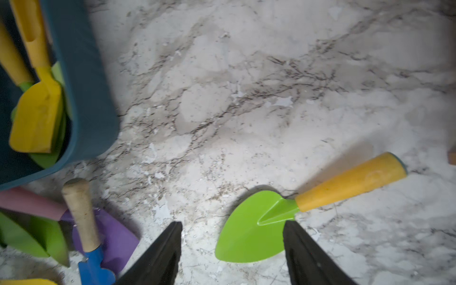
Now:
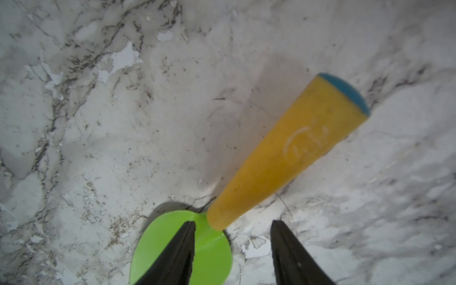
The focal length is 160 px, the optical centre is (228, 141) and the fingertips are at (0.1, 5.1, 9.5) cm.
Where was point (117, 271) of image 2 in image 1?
[204, 220]
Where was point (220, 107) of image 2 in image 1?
[322, 145]
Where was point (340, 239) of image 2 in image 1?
[361, 248]
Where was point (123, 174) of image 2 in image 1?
[248, 158]
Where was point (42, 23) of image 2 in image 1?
[250, 68]
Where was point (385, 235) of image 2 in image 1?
[388, 254]
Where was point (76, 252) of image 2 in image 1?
[183, 195]
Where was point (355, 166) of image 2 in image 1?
[382, 205]
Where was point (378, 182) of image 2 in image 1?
[392, 219]
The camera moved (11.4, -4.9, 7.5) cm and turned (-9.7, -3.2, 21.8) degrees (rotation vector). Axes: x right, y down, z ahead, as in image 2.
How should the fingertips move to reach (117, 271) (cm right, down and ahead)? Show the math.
In image 1: (204, 220)
Lens distortion: small
With the camera's turn undone = (204, 220) rotated by (9.7, 3.2, -21.8) degrees = (238, 190)
Parallax in x = 238 − 117 = 121 px
Pixels from centre = 238 − 228 = 10 px
Depth = (focal length × move right − pixels from centre × move ahead) / parallax = (160 × 11.4 − 10 × 7.5) / 121 = (1824 − 75) / 121 = 1749 / 121 = 14.5 cm
Right of the camera ≈ -10.2 cm
Down from the camera ≈ 11.0 cm
Offset = (right, down, depth) − fingertips = (-10.2, 11.0, 14.5) − (0.1, 5.1, 9.5) = (-10.3, 5.9, 5.0) cm
Between the fingers? no
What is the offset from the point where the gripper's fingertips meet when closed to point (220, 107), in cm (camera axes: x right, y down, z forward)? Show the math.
In image 1: (322, 145)
Lens distortion: small
With the camera's turn undone = (322, 145) rotated by (9.7, 3.2, -21.8) degrees = (326, 79)
Parallax in x = 326 − 220 = 106 px
Pixels from centre = 326 − 228 = 98 px
Depth = (focal length × move right − pixels from centre × move ahead) / parallax = (160 × 11.4 − 98 × 7.5) / 106 = (1824 − 735) / 106 = 1089 / 106 = 10.3 cm
Right of the camera ≈ -0.5 cm
Down from the camera ≈ -2.0 cm
Offset = (right, down, depth) − fingertips = (-0.5, -2.0, 10.3) − (0.1, 5.1, 9.5) = (-0.6, -7.1, 0.8) cm
Between the fingers? no
